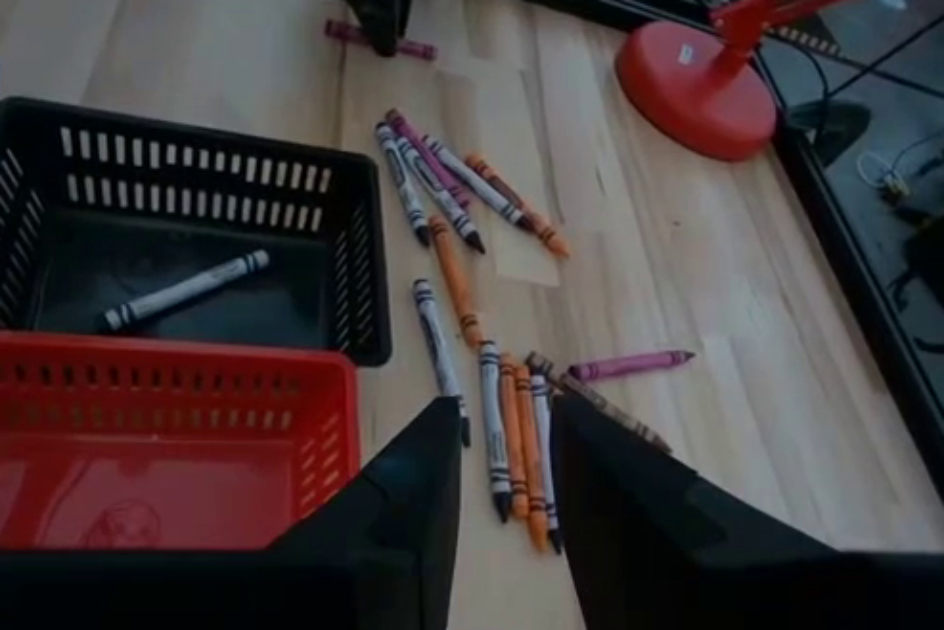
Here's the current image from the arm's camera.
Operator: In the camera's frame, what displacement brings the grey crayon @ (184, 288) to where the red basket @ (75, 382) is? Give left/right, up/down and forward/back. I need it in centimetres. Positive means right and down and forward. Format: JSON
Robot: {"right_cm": -1.2, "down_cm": 3.5, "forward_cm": -6.4}
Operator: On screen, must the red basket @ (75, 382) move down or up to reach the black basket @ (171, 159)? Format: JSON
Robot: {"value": "up"}
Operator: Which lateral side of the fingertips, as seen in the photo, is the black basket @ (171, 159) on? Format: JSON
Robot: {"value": "left"}
